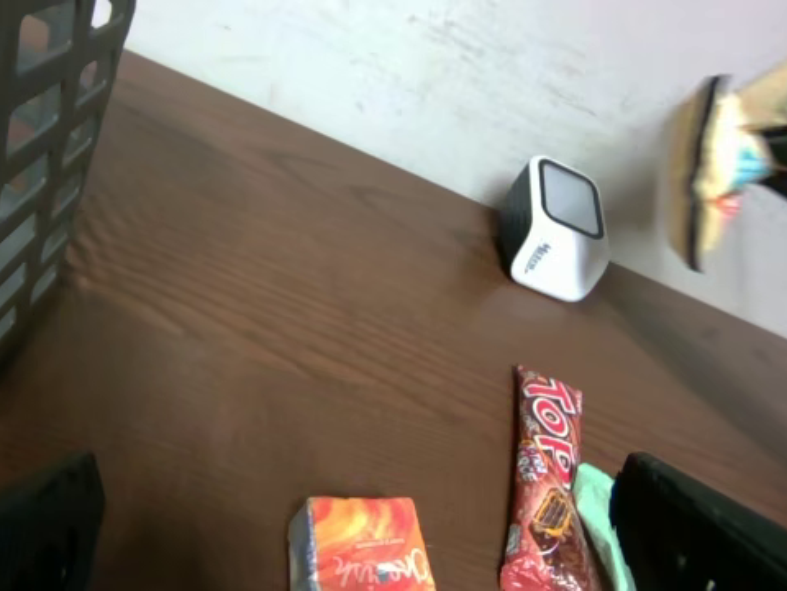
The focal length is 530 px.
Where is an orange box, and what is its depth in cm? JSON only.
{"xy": [363, 544], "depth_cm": 21.9}
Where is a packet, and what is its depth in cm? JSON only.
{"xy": [730, 156], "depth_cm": 34.9}
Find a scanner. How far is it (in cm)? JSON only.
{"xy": [558, 230], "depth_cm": 47.2}
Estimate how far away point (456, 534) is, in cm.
27.4
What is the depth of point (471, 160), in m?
0.576
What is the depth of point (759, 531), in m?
0.065
